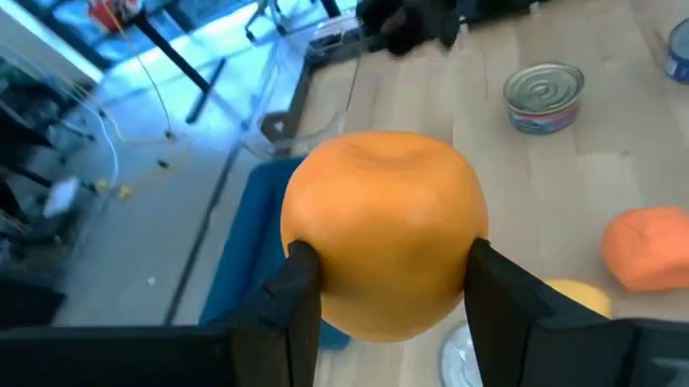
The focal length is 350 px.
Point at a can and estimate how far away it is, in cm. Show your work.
Position in the image: (542, 90)
Endpoints: (544, 63), (544, 133)
Apparent size = 133 - 63 = 70 px
Physical size ≈ 8.8 cm
Depth = focal length × physical size / apparent size = 350 × 8.8 / 70 = 44.0 cm
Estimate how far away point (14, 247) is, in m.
2.792
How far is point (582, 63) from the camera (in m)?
0.455
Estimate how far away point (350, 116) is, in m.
0.606
